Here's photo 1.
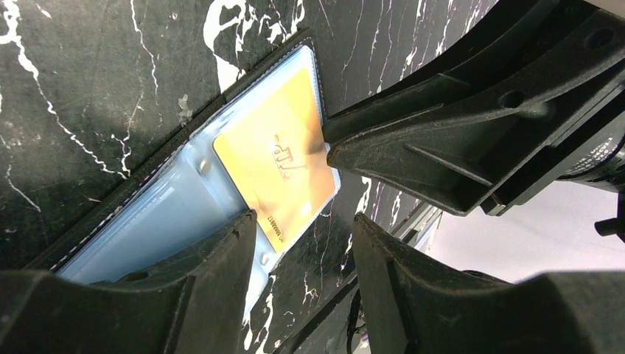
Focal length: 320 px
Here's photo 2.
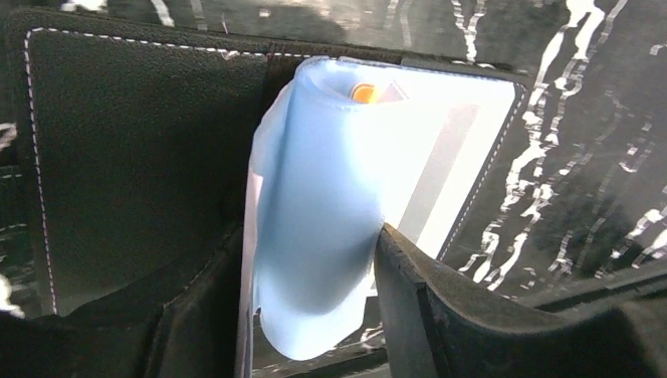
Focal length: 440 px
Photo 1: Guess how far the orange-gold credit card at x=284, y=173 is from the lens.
15.3 cm.

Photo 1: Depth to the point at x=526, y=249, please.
58.4 cm.

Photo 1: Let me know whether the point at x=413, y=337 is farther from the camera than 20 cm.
No.

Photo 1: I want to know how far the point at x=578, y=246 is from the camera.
53.4 cm.

